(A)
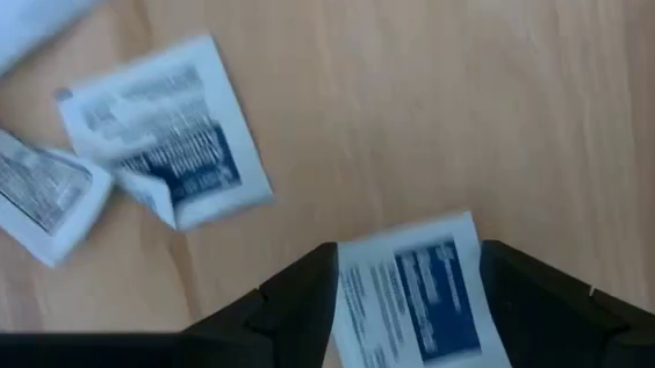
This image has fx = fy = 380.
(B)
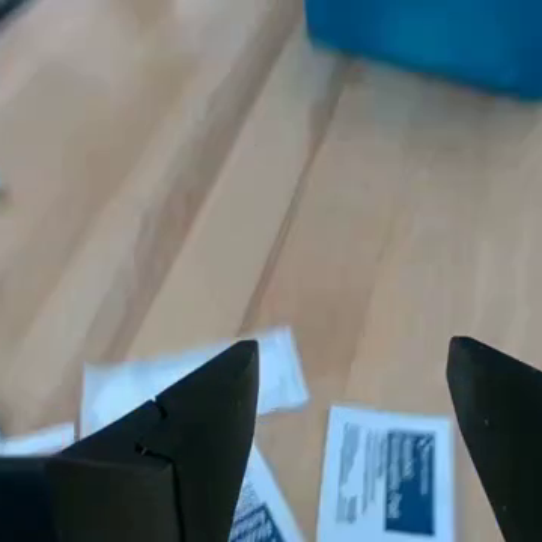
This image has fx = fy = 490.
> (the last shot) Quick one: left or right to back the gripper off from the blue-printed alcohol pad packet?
left
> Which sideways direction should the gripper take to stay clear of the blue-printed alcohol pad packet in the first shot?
right
